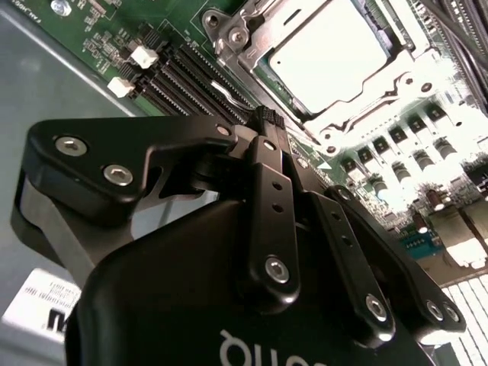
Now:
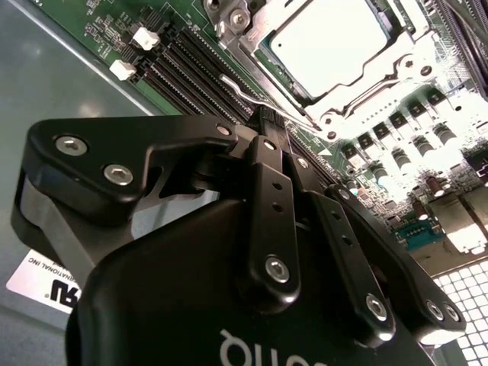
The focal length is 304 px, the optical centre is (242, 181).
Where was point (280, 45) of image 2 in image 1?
[279, 62]
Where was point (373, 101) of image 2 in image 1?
[372, 116]
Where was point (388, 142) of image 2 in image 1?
[388, 157]
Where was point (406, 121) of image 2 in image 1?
[405, 136]
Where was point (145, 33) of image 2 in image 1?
[143, 51]
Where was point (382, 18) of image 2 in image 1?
[382, 36]
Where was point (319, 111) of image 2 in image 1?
[319, 126]
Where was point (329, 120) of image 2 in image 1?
[328, 135]
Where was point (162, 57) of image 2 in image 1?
[161, 73]
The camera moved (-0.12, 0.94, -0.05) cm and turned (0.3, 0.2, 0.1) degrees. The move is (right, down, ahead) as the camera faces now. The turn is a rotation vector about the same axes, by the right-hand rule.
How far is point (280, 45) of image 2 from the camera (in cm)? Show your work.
In image 1: (279, 62)
Lens distortion: small
With the camera's turn undone = (279, 62) rotated by (-0.3, -0.2, -0.1) degrees = (278, 64)
Disparity in y = 64 − 45 = 19 px
Pixels from centre = 64 − 181 = -117 px
Depth = (focal length × move down − pixels from centre × move ahead) ÷ disparity = (304 × 0.94 − (-117) × (-0.05)) ÷ 19 = (285.76 − 5.85) ÷ 19 = 279.91 ÷ 19 = 14.7 cm
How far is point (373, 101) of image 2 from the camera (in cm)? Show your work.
In image 1: (372, 116)
Lens distortion: small
With the camera's turn undone = (372, 116) rotated by (-0.3, -0.2, -0.1) degrees = (370, 118)
Disparity in y = 118 − 101 = 17 px
Pixels from centre = 118 − 181 = -63 px
Depth = (focal length × move down − pixels from centre × move ahead) ÷ disparity = (304 × 0.94 − (-63) × (-0.05)) ÷ 17 = (285.76 − 3.15) ÷ 17 = 282.61 ÷ 17 = 16.6 cm
